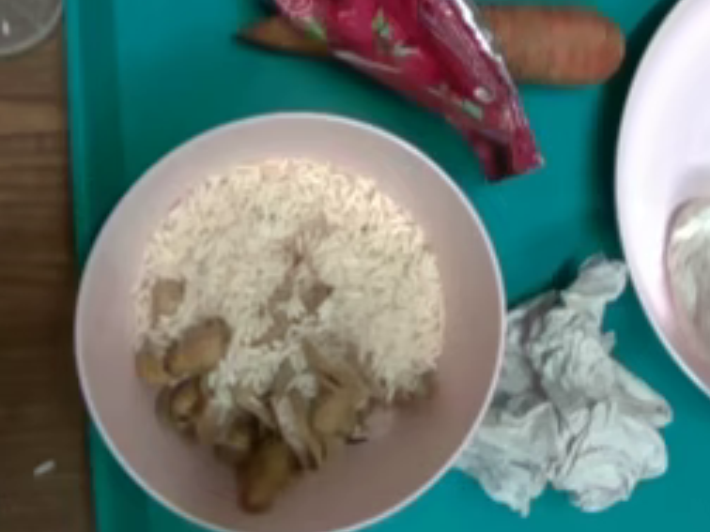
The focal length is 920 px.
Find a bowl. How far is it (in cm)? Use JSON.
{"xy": [376, 477], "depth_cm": 27.1}
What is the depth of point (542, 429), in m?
0.289
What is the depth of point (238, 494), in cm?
26.4
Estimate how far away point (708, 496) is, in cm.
32.8
